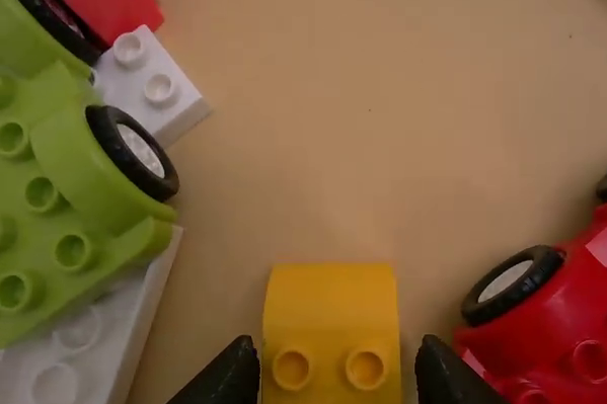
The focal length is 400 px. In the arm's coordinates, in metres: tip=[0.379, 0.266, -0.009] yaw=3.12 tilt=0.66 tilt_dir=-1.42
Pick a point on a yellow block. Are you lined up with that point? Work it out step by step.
Yellow block: at (330, 312)
Where the gripper would land if lowered vertically: (335, 357)
Gap right in the picture ~ 0.000 m
Gap up in the picture ~ 0.011 m
Picture right, in the arm's axes = (cos(yaw), sin(yaw)) = (cos(3.12), sin(3.12)) = (-1.000, 0.022)
Picture up, in the arm's axes = (-sin(yaw), cos(yaw)) = (-0.022, -1.000)
Move = gap right * picture right + gap up * picture up = 0.000 * (-1.000, 0.022) + 0.011 * (-0.022, -1.000) = (0.000, -0.011) m
New position = tip + move = (0.379, 0.266) + (0.000, -0.011) = (0.379, 0.255) m
Length of the move = sqrt(0.000**2 + (-0.011)**2) = 0.011 m
Lined up (within 0.02 m)? 0.011 < 0.02, so yes
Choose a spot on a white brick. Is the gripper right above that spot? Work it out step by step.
White brick: at (152, 84)
Where the gripper would land if lowered vertically: (335, 357)
Gap right in the picture ~ -0.053 m
Gap up in the picture ~ 0.075 m
Picture right, in the arm's axes = (cos(yaw), sin(yaw)) = (cos(3.12), sin(3.12)) = (-1.000, 0.022)
Picture up, in the arm's axes = (-sin(yaw), cos(yaw)) = (-0.022, -1.000)
Move = gap right * picture right + gap up * picture up = -0.053 * (-1.000, 0.022) + 0.075 * (-0.022, -1.000) = (0.051, -0.076) m
New position = tip + move = (0.379, 0.266) + (0.051, -0.076) = (0.430, 0.190) m
Length of the move = sqrt(0.051**2 + (-0.076)**2) = 0.092 m
Lined up (within 0.02 m)? 0.092 >= 0.02, so no
